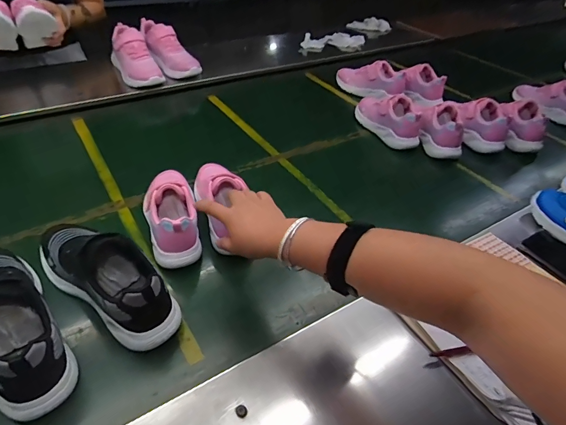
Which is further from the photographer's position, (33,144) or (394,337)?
(33,144)

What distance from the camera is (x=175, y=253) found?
0.545m

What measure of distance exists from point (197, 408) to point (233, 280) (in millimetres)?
259

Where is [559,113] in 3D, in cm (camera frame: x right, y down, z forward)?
(73.5, -26.5, 106.1)

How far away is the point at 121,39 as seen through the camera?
95.1 centimetres

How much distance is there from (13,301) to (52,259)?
0.108 meters

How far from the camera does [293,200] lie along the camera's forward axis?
864mm

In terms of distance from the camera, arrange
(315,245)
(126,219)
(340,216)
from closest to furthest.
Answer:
1. (315,245)
2. (126,219)
3. (340,216)

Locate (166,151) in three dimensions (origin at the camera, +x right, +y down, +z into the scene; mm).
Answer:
(-312, -161, 960)

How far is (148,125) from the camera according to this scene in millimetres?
1008

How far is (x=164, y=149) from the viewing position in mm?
963

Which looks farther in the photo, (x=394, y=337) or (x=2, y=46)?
(x=2, y=46)

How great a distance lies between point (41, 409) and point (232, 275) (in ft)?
1.072

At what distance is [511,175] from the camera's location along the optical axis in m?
0.951

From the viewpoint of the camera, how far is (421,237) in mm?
341

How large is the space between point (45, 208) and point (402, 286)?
3.123 feet

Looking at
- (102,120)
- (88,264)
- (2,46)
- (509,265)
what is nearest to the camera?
(509,265)

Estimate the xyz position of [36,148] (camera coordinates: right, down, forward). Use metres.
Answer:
(-0.642, -0.168, 0.909)

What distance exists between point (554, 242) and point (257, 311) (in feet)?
1.689

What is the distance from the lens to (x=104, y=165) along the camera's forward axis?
719 mm

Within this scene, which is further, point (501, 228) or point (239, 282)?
point (501, 228)

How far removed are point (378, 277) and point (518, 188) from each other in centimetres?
73.8

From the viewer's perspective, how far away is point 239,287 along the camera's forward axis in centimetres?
63.3
